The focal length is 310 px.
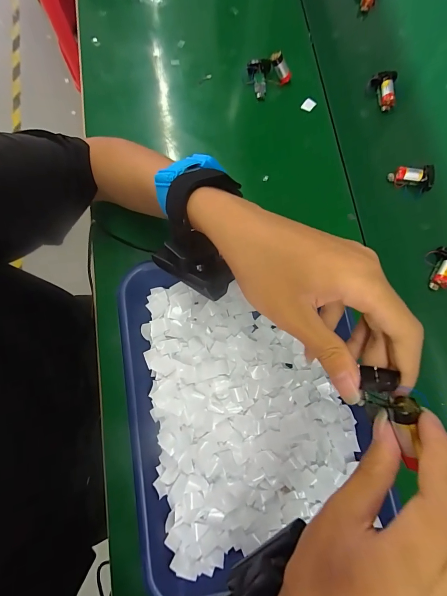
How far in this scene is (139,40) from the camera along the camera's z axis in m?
0.45

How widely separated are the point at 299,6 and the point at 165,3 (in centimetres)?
20.6

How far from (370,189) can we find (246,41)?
293 millimetres

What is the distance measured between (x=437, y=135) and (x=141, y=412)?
51.9cm

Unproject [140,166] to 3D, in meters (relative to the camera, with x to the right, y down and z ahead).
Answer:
(-0.074, -0.118, 0.275)

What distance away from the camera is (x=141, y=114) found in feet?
1.44

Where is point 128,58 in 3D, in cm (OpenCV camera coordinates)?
(-13.6, -34.1, 43.5)

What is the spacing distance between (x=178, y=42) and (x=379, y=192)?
1.196 ft

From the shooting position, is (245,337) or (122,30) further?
(122,30)

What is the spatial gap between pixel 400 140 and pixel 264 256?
380 mm

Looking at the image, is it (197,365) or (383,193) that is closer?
(197,365)

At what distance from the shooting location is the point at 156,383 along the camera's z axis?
334 millimetres

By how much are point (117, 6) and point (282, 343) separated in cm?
56.2

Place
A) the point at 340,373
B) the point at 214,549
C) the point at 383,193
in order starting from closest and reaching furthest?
1. the point at 340,373
2. the point at 214,549
3. the point at 383,193

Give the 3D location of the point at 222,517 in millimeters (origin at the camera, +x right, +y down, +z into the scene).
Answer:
(-1, 225, 315)

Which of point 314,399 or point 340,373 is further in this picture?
point 314,399

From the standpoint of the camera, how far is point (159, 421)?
0.33 m

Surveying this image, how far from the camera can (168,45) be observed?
44.6 cm

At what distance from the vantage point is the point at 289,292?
0.18 meters

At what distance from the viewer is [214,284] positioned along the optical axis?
245 mm

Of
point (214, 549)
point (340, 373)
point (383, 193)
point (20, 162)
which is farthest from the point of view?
point (383, 193)

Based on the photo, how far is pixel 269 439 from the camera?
322 mm

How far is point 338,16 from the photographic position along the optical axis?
469mm
